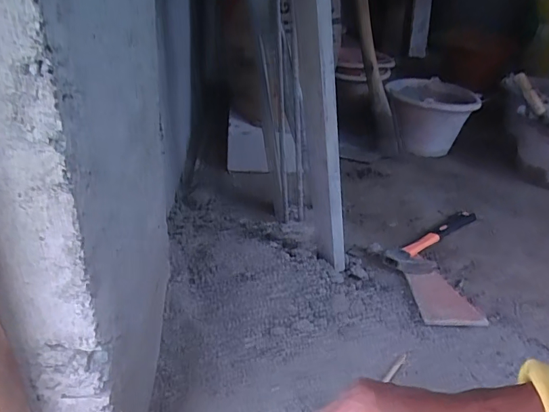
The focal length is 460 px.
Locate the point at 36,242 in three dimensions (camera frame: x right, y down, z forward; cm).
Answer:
(-15.0, 2.3, 29.5)

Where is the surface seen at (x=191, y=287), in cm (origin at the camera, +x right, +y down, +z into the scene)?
(-12.3, 12.1, 68.0)

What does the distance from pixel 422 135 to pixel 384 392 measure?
1.00 metres

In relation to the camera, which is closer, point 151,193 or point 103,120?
point 103,120

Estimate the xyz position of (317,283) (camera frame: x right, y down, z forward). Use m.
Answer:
(0.068, 0.121, 0.710)

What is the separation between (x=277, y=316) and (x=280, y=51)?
1.332 feet

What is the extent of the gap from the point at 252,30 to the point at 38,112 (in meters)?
0.60

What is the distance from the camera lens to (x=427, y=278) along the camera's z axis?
0.79 meters

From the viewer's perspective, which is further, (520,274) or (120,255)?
(520,274)

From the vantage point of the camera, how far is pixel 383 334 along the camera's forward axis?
2.217 feet

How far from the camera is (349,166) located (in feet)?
3.78

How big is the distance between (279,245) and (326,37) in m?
0.36

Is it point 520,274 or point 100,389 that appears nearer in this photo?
point 100,389

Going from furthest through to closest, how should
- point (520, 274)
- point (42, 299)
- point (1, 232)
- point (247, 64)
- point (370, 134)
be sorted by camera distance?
point (370, 134), point (247, 64), point (520, 274), point (42, 299), point (1, 232)

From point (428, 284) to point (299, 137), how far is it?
13.46 inches

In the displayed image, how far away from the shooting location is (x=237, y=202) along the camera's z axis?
97.2cm

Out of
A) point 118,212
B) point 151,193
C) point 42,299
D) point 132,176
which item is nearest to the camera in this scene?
point 42,299

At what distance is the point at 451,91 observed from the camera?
1.30 metres

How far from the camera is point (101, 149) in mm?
327

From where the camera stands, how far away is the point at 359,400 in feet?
1.14

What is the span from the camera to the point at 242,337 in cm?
64.0

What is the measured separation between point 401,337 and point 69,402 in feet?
1.52

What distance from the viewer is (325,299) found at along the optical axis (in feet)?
2.29
